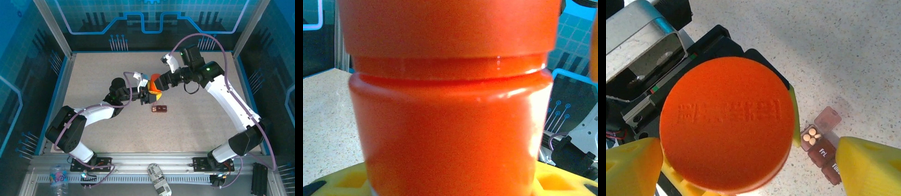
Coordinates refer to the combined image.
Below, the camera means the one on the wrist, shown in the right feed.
### Do you know how wide the cap at (725,123) is? Answer in centimeters. Answer in JSON.
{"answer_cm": 4.9}

### depth from camera for the cap at (725,123)
Answer in centimeters. Answer in JSON.
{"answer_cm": 7.5}

